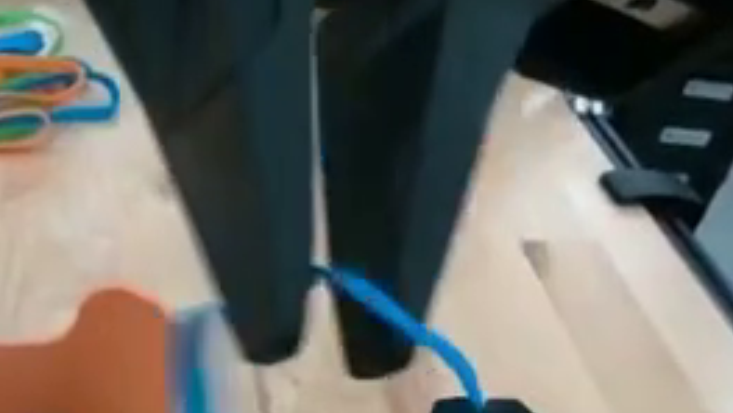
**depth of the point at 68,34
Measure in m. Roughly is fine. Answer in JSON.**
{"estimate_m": 0.51}

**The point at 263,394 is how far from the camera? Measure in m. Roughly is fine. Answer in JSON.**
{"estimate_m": 0.32}

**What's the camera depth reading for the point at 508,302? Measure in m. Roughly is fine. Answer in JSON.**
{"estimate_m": 0.40}

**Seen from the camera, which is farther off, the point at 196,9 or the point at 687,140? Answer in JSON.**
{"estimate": "point at 687,140"}

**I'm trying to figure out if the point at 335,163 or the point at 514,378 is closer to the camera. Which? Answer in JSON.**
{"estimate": "point at 335,163"}

